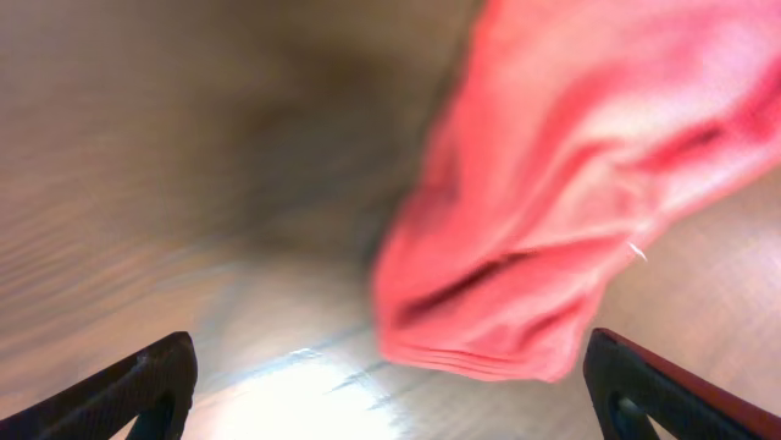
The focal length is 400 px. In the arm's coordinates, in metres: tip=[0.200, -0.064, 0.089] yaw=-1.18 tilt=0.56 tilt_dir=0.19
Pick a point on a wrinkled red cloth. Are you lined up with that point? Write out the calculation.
Wrinkled red cloth: at (608, 124)
Where the gripper would land: (361, 313)
Offset right in the image: about 0.136 m
Offset up in the image: about 0.101 m
Image right, in the arm's axes = (cos(yaw), sin(yaw)) = (cos(-1.18), sin(-1.18)) = (0.381, -0.925)
Image up, in the arm's axes = (-sin(yaw), cos(yaw)) = (0.925, 0.381)
Move = offset right * image right + offset up * image up = 0.136 * (0.381, -0.925) + 0.101 * (0.925, 0.381) = (0.145, -0.087) m
Target = tip + move = (0.200, -0.064) + (0.145, -0.087) = (0.345, -0.151) m
Length of the move = sqrt(0.145^2 + (-0.087)^2) = 0.169 m
Lined up (within 0.02 m)? 0.169 >= 0.02, so no
